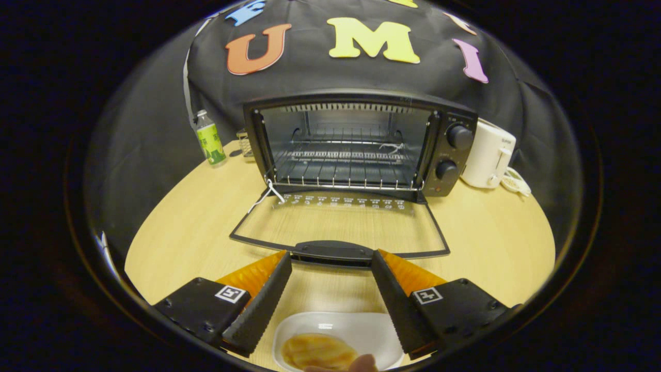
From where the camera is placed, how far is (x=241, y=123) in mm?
562

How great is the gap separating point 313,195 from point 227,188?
21.1cm

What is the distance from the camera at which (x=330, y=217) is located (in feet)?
0.839

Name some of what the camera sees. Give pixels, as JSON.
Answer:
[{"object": "worktop", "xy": [490, 233]}, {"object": "white plate", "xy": [357, 331]}]

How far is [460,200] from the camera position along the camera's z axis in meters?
0.276

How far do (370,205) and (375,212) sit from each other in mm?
18

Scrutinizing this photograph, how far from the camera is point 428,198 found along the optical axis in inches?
11.20

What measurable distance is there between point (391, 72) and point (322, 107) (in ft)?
1.607

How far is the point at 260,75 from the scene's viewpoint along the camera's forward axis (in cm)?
43.3

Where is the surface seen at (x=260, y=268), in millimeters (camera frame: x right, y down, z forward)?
(-58, 71, 104)

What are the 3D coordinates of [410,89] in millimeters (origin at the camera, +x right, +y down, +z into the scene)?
(277, -419, 458)

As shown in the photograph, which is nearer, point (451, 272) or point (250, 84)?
point (451, 272)

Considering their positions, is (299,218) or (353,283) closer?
(353,283)

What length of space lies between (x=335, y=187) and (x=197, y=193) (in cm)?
35.1

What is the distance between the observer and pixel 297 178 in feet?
0.950

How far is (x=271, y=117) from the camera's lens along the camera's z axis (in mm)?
227

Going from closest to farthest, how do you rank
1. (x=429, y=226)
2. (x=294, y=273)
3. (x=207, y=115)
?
(x=294, y=273) → (x=429, y=226) → (x=207, y=115)

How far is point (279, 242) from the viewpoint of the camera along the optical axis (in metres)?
0.218
